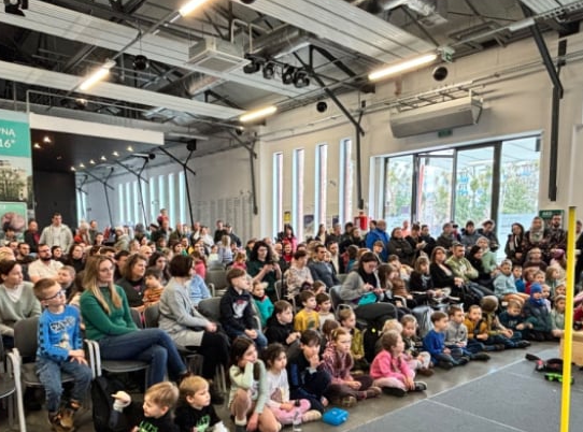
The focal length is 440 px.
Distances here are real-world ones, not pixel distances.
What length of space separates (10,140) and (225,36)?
467 cm

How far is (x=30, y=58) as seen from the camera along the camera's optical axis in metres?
10.1

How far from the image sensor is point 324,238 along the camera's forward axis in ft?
28.9

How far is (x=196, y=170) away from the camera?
617 inches

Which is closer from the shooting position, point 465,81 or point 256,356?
point 256,356

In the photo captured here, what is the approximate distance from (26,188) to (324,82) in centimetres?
657

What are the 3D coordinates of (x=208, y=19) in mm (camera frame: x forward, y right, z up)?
(7590, -1349, 3063)

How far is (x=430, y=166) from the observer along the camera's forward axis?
33.0ft

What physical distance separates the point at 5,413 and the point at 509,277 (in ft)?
19.7

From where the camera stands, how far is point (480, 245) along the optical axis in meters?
7.02

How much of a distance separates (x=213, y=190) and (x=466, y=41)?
9538 mm

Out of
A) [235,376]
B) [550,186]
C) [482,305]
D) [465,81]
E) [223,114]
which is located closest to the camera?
[235,376]

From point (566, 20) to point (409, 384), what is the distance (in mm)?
6531

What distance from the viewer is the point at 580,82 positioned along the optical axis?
7365mm

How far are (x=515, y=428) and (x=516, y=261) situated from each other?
5.92m

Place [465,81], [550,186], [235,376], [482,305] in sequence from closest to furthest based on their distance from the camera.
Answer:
[235,376]
[482,305]
[550,186]
[465,81]

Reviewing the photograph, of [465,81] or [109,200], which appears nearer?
[465,81]

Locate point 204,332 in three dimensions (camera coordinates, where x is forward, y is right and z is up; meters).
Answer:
(3.57, -0.72, -0.99)

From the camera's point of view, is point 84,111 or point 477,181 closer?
point 477,181

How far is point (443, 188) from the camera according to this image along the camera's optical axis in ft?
32.4

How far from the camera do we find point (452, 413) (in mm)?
2351

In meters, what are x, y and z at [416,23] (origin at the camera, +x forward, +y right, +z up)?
(7.64, 1.99, 2.99)

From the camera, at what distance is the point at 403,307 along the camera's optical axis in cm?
498
